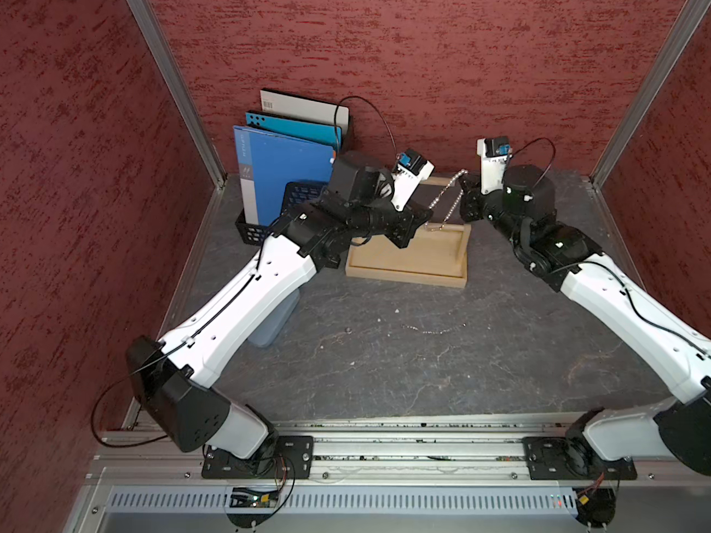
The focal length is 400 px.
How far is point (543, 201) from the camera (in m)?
0.540
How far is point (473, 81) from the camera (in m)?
1.013
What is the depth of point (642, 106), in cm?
104.5
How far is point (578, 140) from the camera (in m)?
1.173
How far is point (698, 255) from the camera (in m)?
0.870
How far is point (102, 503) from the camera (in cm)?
71.1
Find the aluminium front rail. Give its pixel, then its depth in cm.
(446, 480), 74.7 cm
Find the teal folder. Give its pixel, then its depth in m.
(312, 132), 0.948 m
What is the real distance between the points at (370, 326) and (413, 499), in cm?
34.1
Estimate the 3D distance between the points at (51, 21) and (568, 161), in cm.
125.8
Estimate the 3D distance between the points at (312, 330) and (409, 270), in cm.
27.7
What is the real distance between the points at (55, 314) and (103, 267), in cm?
12.6
